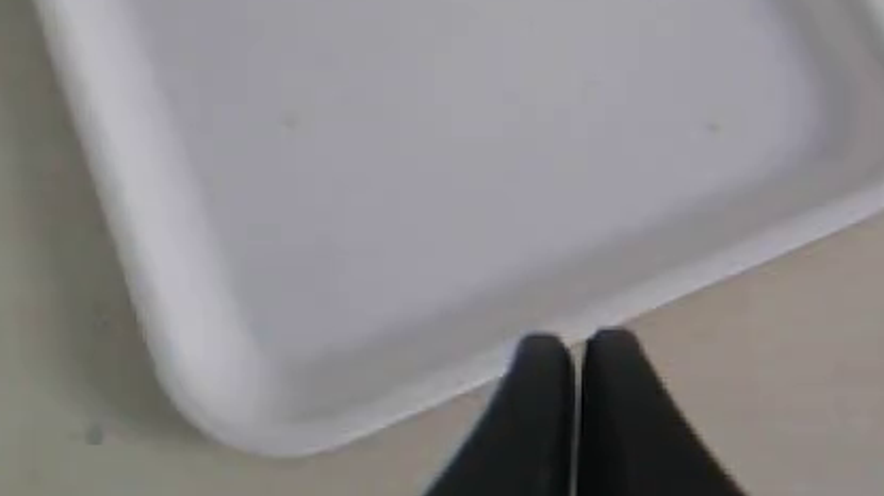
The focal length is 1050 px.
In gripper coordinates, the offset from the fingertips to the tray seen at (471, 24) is 0.03 m to the left, 0.00 m up and 0.17 m forward.
